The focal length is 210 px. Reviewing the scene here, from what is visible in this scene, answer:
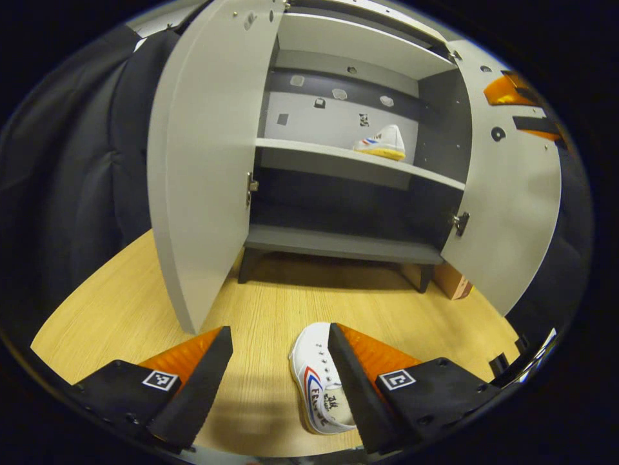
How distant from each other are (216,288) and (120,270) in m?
0.349

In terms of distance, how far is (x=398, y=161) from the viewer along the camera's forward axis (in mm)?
377

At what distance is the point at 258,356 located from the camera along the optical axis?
10.07 inches

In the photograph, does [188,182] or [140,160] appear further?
[140,160]

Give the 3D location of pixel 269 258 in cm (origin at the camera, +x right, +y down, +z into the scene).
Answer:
(-10.7, 7.7, 53.8)

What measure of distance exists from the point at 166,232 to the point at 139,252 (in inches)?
18.70

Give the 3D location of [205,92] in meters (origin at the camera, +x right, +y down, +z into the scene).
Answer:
(-0.070, -0.117, 0.102)

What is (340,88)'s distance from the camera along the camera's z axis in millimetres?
519

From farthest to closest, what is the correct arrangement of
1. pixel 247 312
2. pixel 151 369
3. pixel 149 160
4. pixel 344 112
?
pixel 344 112
pixel 247 312
pixel 149 160
pixel 151 369

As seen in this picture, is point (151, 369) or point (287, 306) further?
point (287, 306)

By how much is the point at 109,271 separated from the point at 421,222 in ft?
2.878

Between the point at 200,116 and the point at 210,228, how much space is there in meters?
0.115

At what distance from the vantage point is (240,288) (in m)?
0.400

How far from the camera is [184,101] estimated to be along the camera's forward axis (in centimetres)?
8.2

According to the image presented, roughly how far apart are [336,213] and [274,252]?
226 millimetres

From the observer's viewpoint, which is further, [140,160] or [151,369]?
[140,160]

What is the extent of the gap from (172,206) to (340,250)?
32.5 centimetres

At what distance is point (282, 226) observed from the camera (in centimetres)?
44.6

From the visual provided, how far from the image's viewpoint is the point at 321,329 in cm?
30.1

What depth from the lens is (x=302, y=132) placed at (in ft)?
1.897

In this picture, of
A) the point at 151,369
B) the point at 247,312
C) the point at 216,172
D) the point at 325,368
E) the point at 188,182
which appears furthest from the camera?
the point at 247,312

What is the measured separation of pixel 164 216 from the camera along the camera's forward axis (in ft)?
0.330

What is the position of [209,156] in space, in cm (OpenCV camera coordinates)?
(-8.1, -7.2, 14.5)
